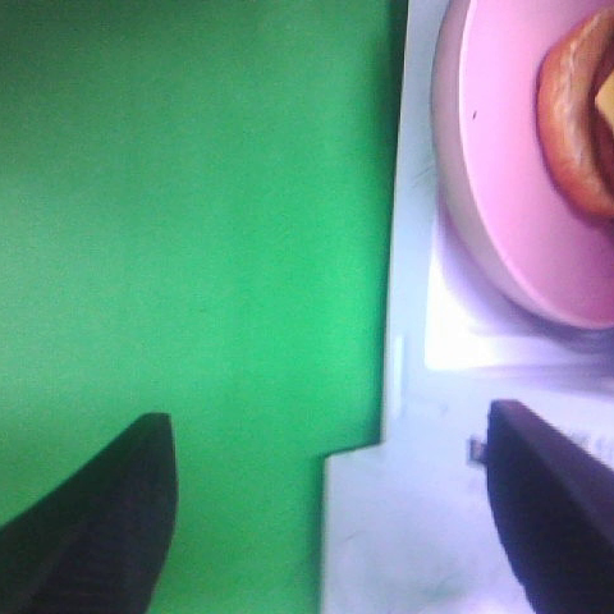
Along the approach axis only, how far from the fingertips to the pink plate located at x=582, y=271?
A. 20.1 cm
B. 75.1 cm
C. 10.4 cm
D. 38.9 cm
A
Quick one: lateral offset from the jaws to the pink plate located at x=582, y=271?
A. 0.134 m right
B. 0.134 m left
A
